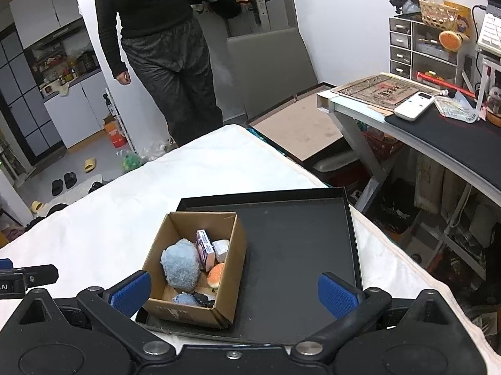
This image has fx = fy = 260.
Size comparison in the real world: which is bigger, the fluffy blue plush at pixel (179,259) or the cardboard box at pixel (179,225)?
cardboard box

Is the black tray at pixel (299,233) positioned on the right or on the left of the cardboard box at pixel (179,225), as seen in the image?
right

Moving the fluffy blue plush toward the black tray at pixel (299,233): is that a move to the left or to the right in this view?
right

